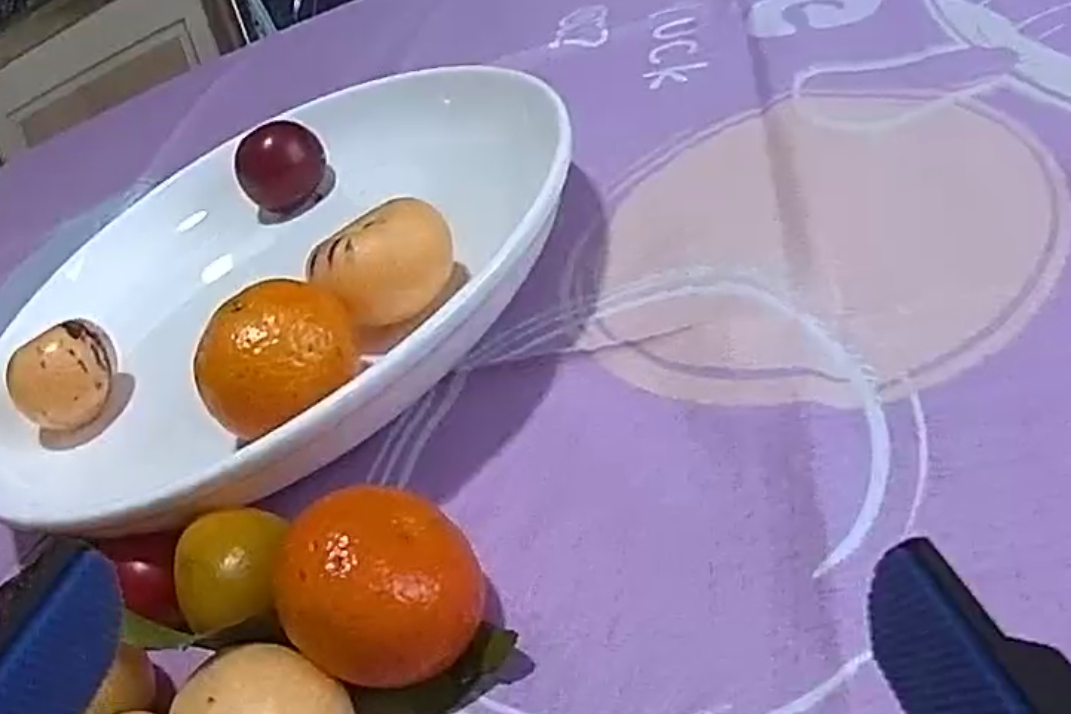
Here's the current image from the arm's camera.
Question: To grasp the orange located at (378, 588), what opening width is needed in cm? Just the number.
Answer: 4.5

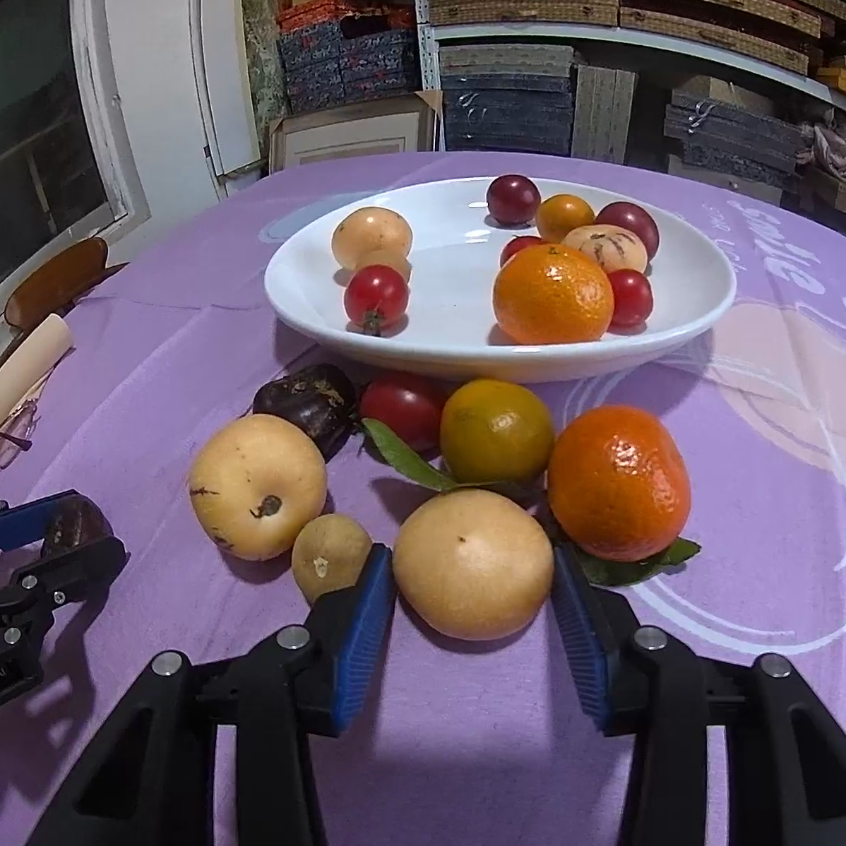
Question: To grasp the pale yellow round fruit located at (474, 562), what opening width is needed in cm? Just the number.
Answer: 4.2

